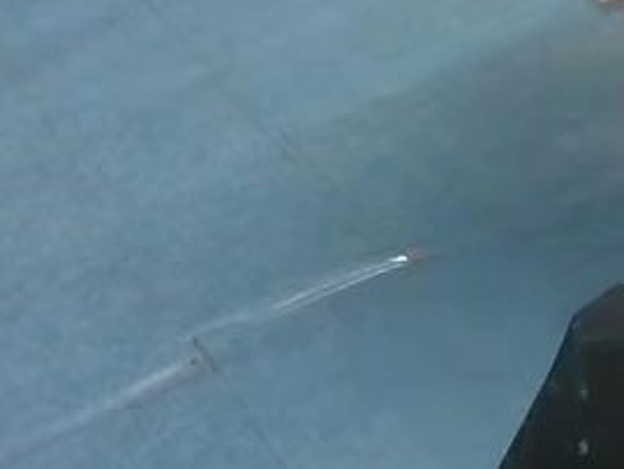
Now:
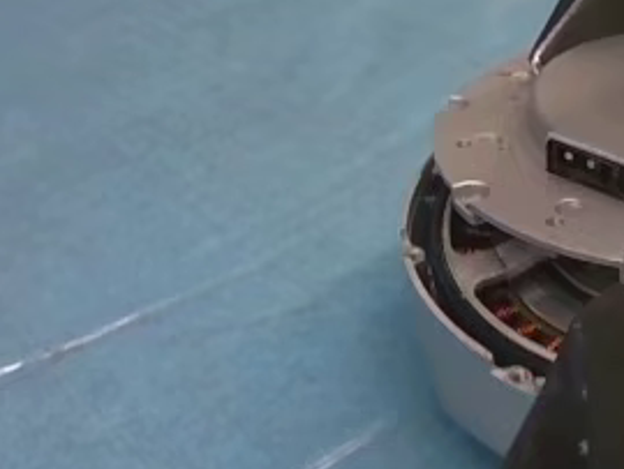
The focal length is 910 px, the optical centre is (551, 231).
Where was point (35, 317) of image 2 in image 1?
[380, 215]
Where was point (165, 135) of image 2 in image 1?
[482, 11]
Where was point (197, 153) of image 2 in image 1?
[524, 35]
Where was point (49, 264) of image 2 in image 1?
[383, 153]
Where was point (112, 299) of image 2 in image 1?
[464, 200]
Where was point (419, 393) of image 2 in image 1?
out of view
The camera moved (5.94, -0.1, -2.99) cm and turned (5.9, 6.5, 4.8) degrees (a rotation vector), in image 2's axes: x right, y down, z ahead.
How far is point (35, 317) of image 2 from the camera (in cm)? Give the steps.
Match in image 1: (380, 215)
Lens distortion: too large to triangulate
Depth by eye ≈ 18.6 cm
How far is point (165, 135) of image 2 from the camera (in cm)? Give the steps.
Match in image 1: (482, 11)
Lens distortion: small
With the camera's turn undone = (482, 11) rotated by (-5.9, -6.5, -4.8) degrees = (365, 116)
Disparity in x = 365 - 165 = 200 px
Pixels from centre = 365 - 551 = -186 px
Depth = (focal length * move right - pixels from centre * move ahead) / disparity = (910 * 5.94 - (-186) * (-2.99)) / 200 = (5405.4 - 556.14) / 200 = 4849.26 / 200 = 24.2 cm
